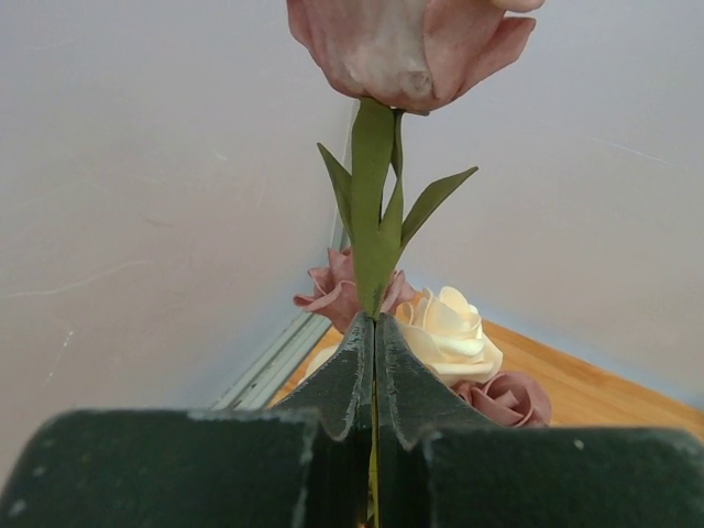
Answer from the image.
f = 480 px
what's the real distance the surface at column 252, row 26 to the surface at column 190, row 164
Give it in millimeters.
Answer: 98 millimeters
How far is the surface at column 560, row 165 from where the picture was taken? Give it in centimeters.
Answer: 45 centimeters
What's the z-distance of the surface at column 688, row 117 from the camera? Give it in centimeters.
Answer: 38 centimeters
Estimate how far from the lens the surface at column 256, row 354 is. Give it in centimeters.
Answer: 50 centimeters
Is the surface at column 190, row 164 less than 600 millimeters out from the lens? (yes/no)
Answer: Yes
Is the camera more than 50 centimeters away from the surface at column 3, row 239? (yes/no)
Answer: No
